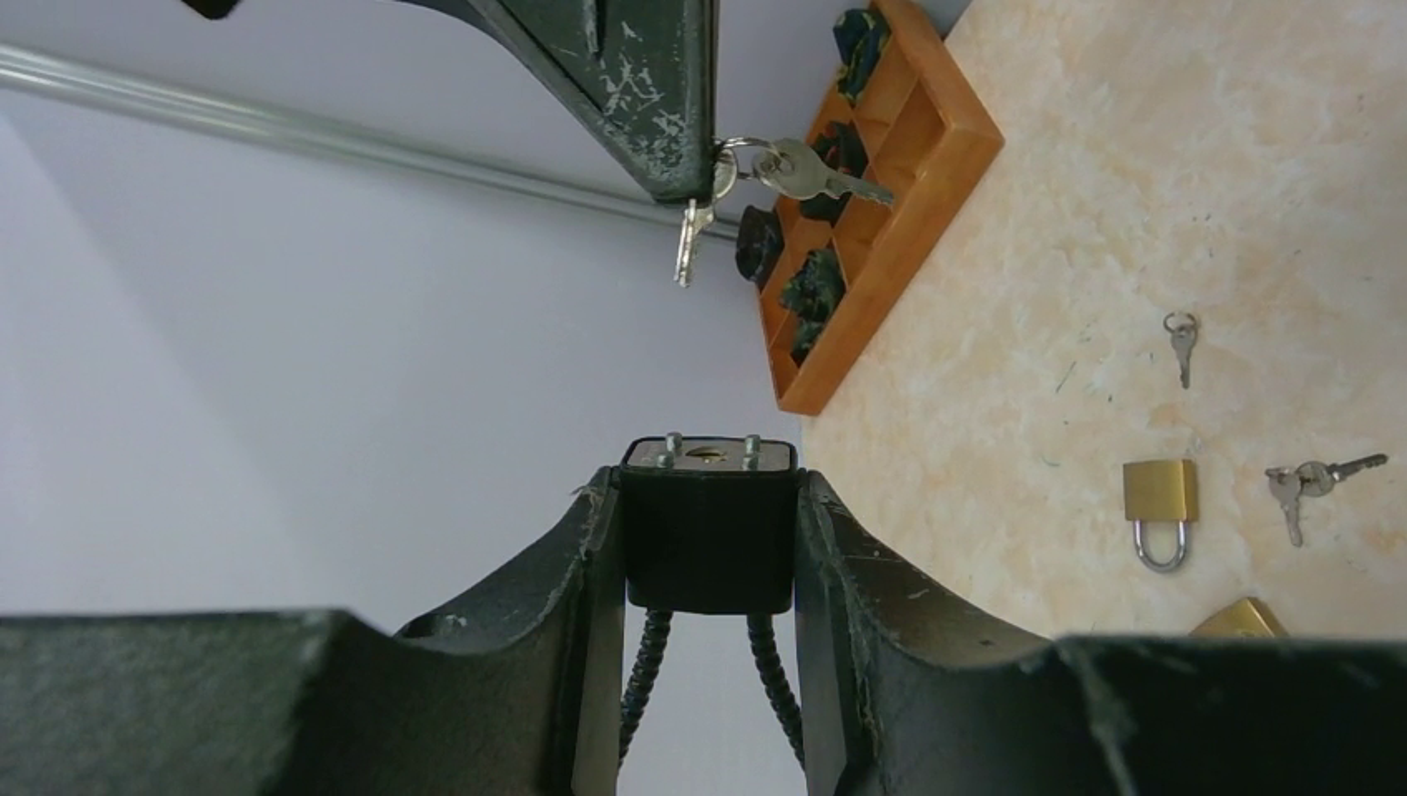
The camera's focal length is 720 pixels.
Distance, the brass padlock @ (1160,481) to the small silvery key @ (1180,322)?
The direct distance between the brass padlock @ (1160,481) and the small silvery key @ (1180,322) works out to 8.8 centimetres.

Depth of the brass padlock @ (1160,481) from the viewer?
The estimated depth of the brass padlock @ (1160,481) from the camera is 36.7 centimetres.

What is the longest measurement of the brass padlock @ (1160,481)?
The object referred to as the brass padlock @ (1160,481) is roughly 5.9 centimetres long.

